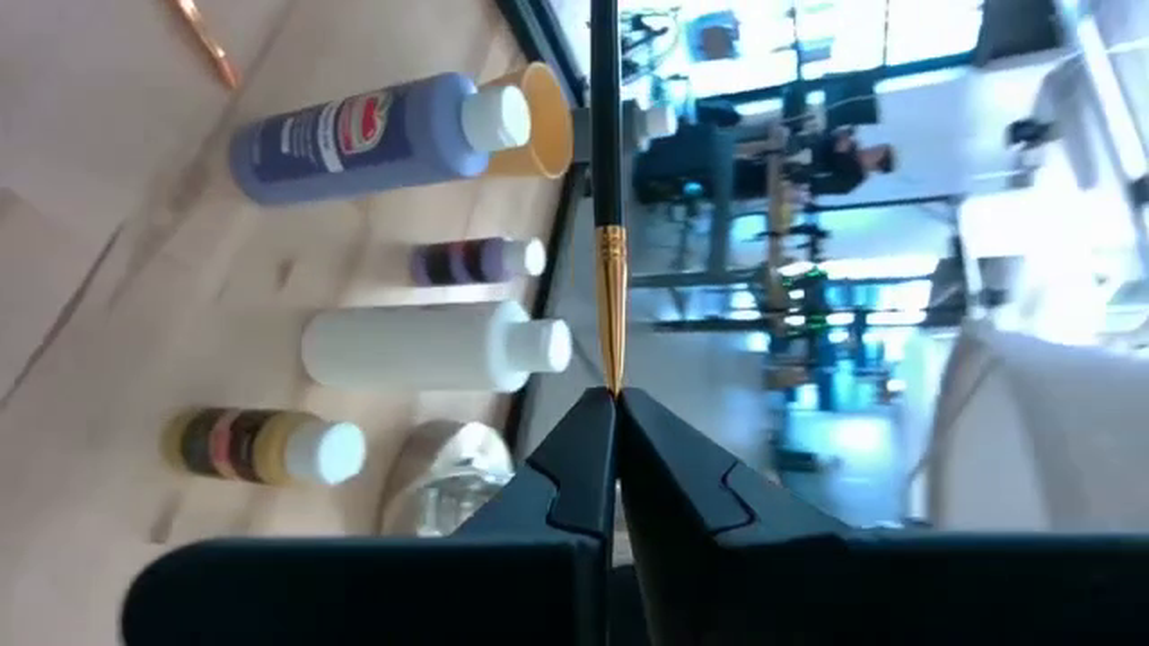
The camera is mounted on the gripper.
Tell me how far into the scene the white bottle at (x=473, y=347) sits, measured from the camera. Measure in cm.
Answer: 29.7 cm
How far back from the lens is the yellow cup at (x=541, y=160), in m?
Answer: 0.452 m
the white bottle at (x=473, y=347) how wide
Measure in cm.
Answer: 4.5 cm
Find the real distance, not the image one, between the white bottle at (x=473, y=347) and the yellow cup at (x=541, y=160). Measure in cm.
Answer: 20.8 cm
